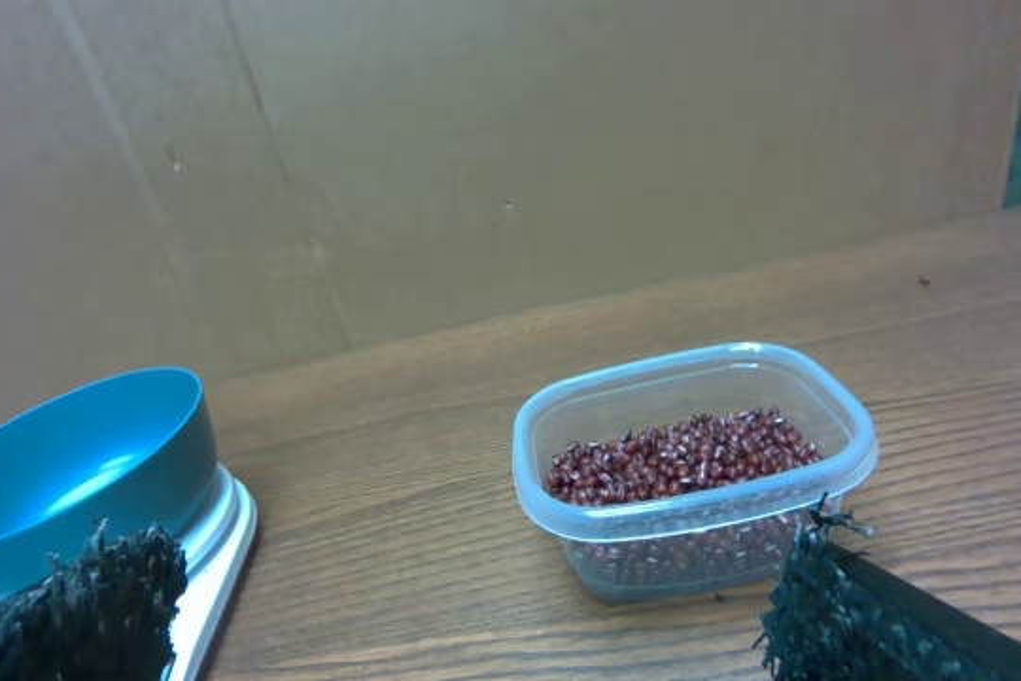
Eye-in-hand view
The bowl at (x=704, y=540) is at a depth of 26.1 cm.
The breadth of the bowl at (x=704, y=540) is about 15.1 cm.
